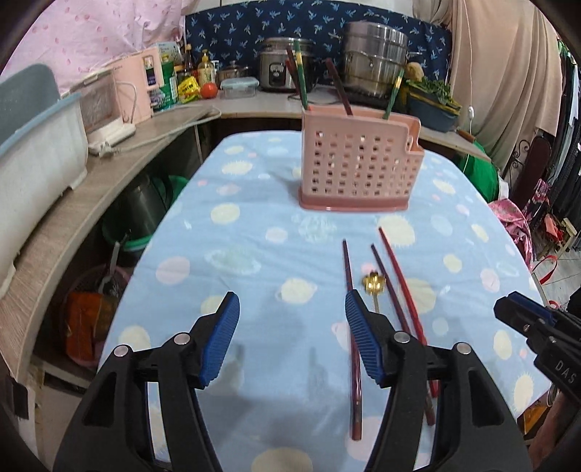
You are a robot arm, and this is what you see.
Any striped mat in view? no
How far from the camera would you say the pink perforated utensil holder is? roughly 280 millimetres
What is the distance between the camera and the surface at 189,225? roughly 307 millimetres
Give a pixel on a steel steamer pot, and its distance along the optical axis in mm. 373,57, 578 millimetres
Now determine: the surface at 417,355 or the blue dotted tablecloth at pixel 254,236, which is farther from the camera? the blue dotted tablecloth at pixel 254,236
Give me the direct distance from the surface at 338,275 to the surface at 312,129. roughly 179 millimetres
